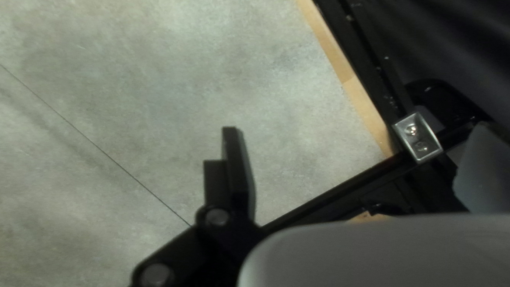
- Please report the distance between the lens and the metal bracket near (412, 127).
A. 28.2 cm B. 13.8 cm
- A
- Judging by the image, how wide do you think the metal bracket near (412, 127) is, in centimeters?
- 2.1 cm
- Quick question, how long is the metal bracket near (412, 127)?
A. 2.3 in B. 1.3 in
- B
